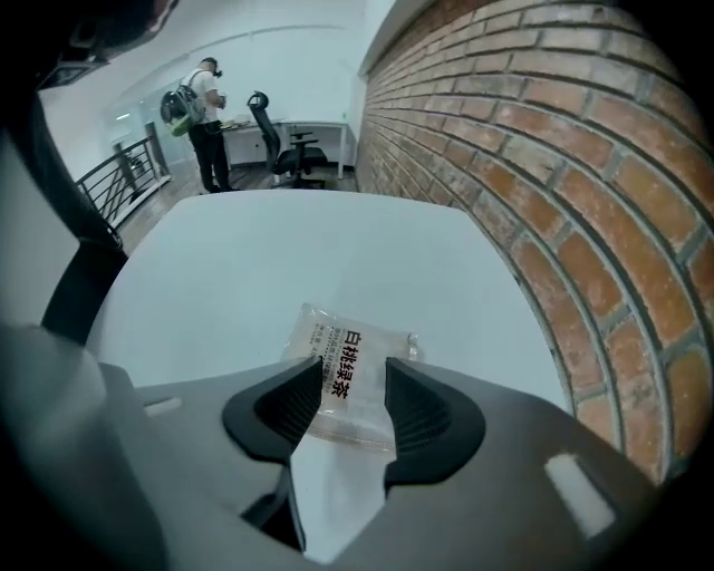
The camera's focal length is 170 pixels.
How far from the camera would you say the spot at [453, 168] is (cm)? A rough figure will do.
approximately 33 cm
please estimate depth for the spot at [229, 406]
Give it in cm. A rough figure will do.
approximately 5 cm
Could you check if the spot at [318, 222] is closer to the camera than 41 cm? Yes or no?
yes
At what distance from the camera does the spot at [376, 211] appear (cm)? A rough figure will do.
approximately 24 cm
